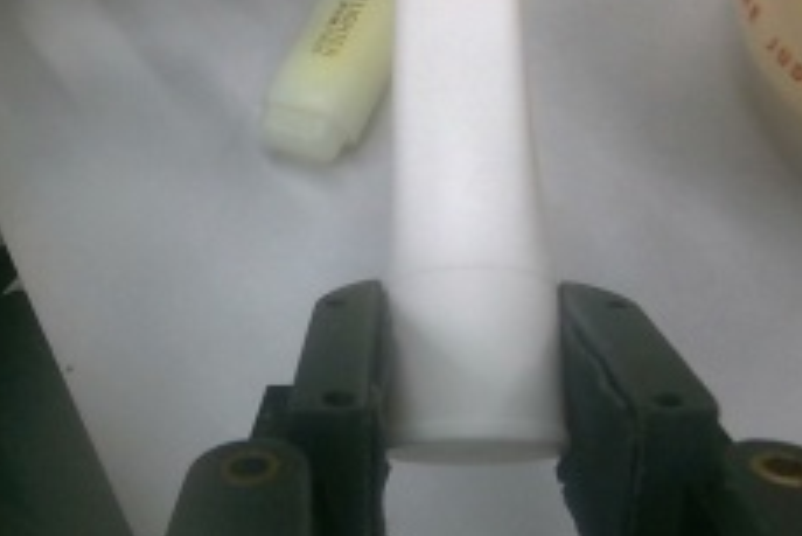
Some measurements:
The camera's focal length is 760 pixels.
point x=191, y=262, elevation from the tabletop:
0.0 inches
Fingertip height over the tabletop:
1.8 inches
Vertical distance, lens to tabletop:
6.0 inches
